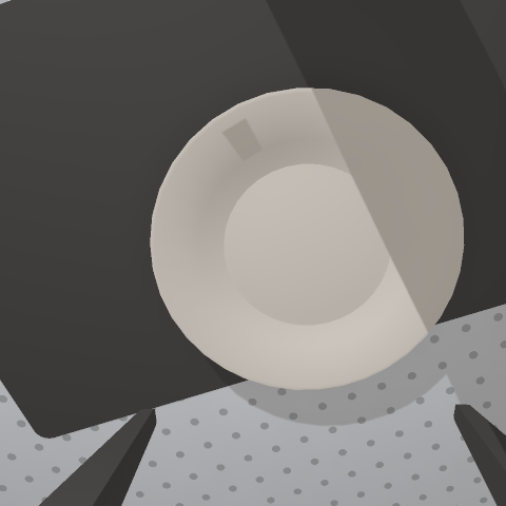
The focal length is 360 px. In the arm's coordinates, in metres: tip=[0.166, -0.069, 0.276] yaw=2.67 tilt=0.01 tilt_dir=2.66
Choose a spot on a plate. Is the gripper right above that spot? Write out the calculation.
Plate: at (307, 238)
Going straight down, the gripper lands at: (295, 242)
Offset right in the image ~ 0.010 m
Offset up in the image ~ 0.003 m
Image right, in the arm's axes = (cos(yaw), sin(yaw)) = (cos(2.67), sin(2.67)) = (-0.891, 0.454)
Image up, in the arm's axes = (-sin(yaw), cos(yaw)) = (-0.454, -0.891)
Move = offset right * image right + offset up * image up = 0.010 * (-0.891, 0.454) + 0.003 * (-0.454, -0.891) = (-0.010, 0.002) m
New position = tip + move = (0.166, -0.069) + (-0.010, 0.002) = (0.156, -0.067) m
Distance to move = sqrt((-0.010)**2 + 0.002**2) = 0.010 m
Lined up (within 0.02 m)? 0.010 < 0.02, so yes
